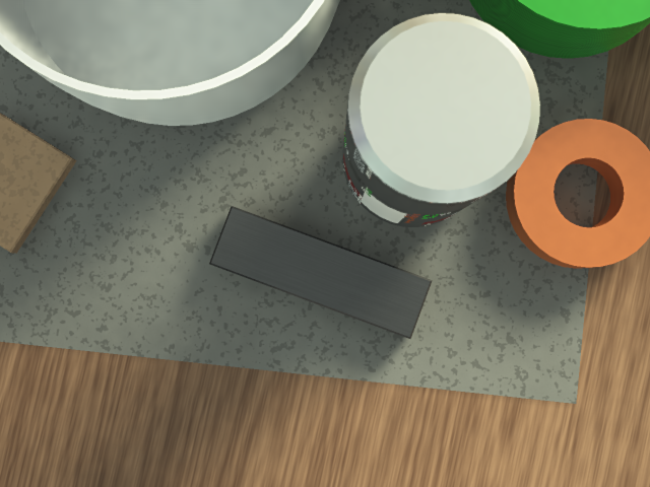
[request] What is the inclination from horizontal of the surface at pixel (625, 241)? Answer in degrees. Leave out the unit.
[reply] 0
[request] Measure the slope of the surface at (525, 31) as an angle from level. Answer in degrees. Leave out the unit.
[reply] 90
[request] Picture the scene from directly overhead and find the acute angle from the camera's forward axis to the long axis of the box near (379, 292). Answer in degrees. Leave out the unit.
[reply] 66
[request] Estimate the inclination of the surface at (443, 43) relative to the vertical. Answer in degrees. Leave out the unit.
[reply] 90
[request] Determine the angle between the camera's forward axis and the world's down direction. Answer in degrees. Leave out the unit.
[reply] 3
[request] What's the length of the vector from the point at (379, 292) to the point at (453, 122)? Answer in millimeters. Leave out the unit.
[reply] 124
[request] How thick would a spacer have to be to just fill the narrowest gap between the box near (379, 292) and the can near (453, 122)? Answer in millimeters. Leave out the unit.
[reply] 18
